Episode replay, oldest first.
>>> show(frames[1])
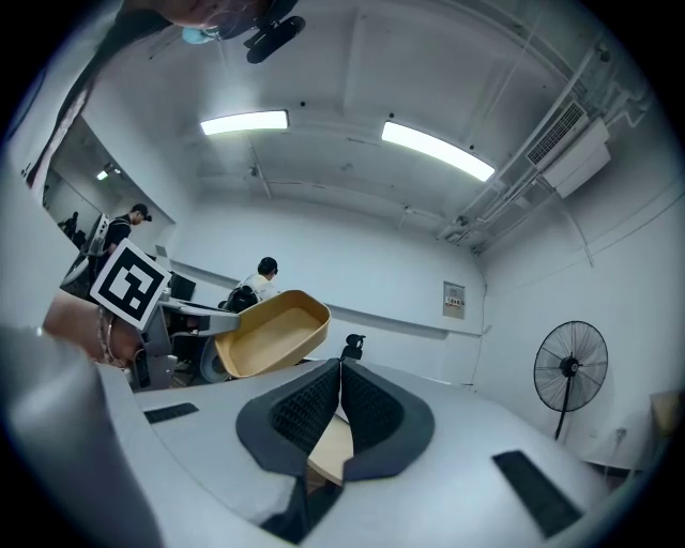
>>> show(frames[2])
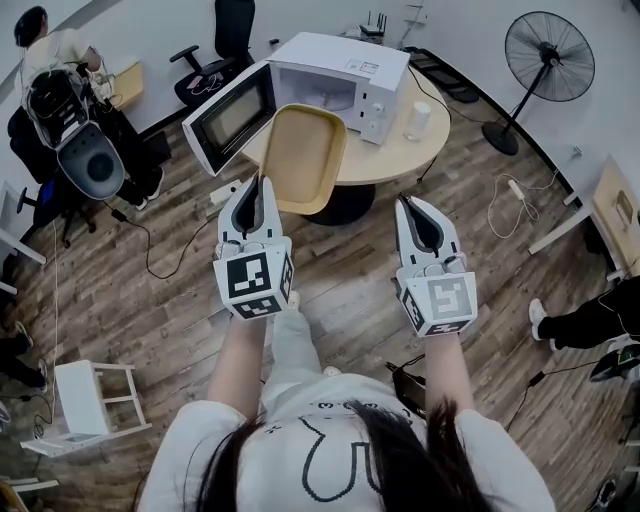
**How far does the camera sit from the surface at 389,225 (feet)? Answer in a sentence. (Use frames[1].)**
The distance from the camera to the surface at 389,225 is 8.9 ft.

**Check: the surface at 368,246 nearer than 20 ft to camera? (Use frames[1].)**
Yes.

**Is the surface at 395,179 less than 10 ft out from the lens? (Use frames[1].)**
Yes.

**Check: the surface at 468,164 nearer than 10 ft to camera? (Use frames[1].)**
Yes.

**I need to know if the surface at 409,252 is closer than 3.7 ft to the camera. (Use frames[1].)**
No.

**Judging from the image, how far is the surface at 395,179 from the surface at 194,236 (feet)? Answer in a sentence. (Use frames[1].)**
The distance from the surface at 395,179 to the surface at 194,236 is 12.1 ft.

